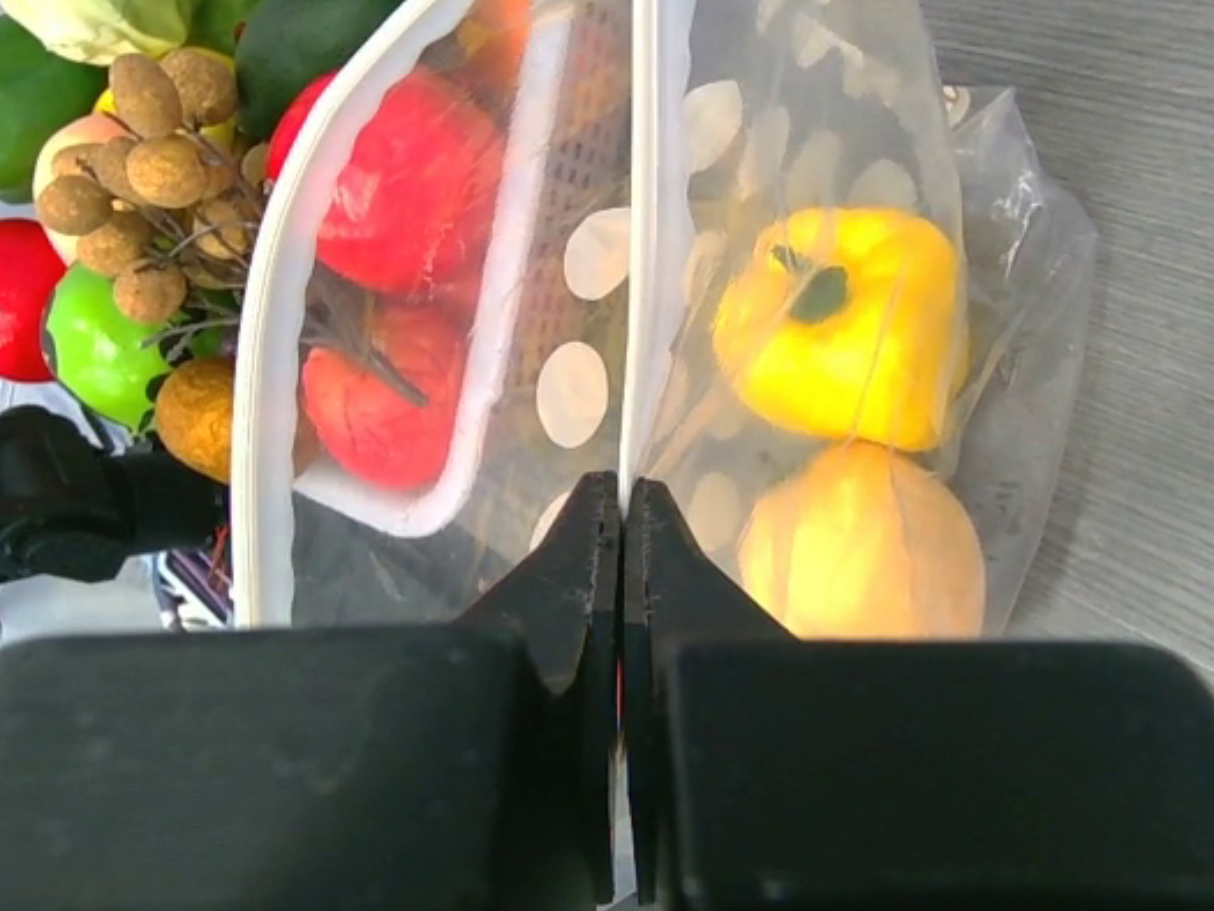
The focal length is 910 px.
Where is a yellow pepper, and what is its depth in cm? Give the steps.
Location: (838, 331)
Edges: (826, 438), (859, 209)
Apparent size = √((859 − 826)² + (438 − 209)²) = 231 px
Physical size ≈ 6.5 cm
Distance = focal length × physical size ÷ apparent size = 910 × 6.5 ÷ 231 = 25.6 cm
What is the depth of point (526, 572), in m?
0.099
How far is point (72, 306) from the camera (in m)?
0.357
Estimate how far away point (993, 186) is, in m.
0.310
